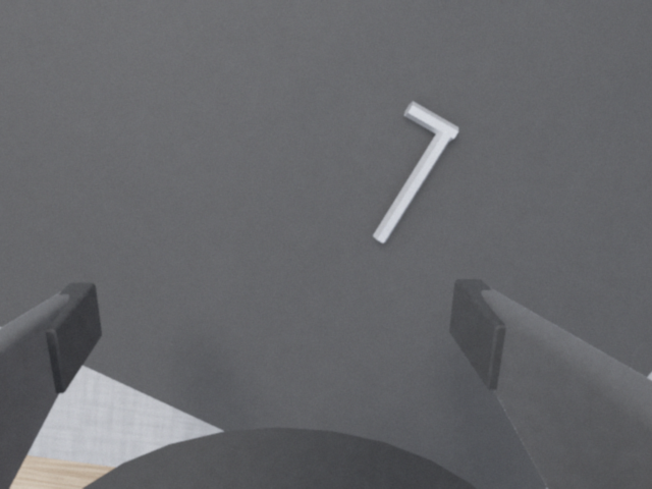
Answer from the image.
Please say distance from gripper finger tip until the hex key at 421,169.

about 9.3 centimetres

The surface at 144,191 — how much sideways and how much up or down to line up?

5.4 centimetres to the left and 1.8 centimetres up

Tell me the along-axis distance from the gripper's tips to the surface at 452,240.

about 7.2 centimetres

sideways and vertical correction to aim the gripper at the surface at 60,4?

8.0 centimetres to the left and 8.9 centimetres up

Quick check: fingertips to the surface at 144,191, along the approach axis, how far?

about 7.4 centimetres

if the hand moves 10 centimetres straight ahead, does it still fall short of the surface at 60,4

no

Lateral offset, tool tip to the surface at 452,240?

7.6 centimetres to the right

